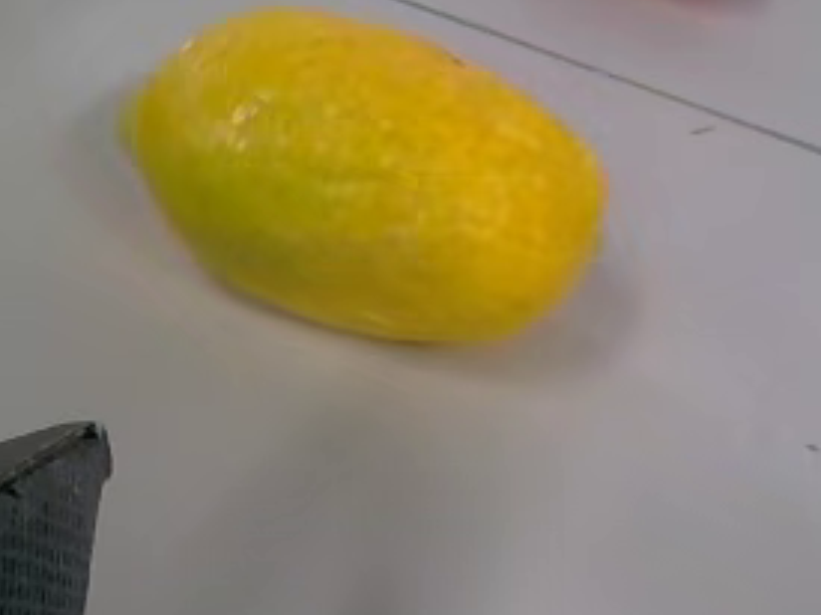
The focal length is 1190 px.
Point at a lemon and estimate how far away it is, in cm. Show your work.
Pixel: (362, 180)
Edges: (145, 91), (583, 266)
Apparent size = √((583 - 145)² + (266 - 91)²) = 472 px
True size ≈ 7.5 cm
Distance = focal length × true size / apparent size = 1190 × 7.5 / 472 = 18.9 cm
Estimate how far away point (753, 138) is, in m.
0.272
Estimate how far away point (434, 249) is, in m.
0.178
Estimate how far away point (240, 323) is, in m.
0.198
